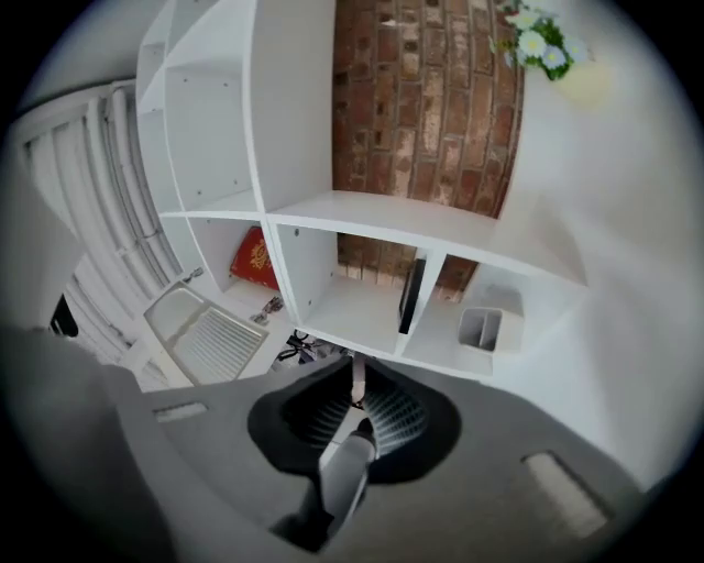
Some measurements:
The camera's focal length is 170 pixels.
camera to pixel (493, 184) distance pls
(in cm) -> 33.1 centimetres
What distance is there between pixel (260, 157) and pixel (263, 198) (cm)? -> 6.1 centimetres
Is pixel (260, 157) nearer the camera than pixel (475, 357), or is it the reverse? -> Pixel (260, 157)
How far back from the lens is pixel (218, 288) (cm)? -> 48.4 centimetres
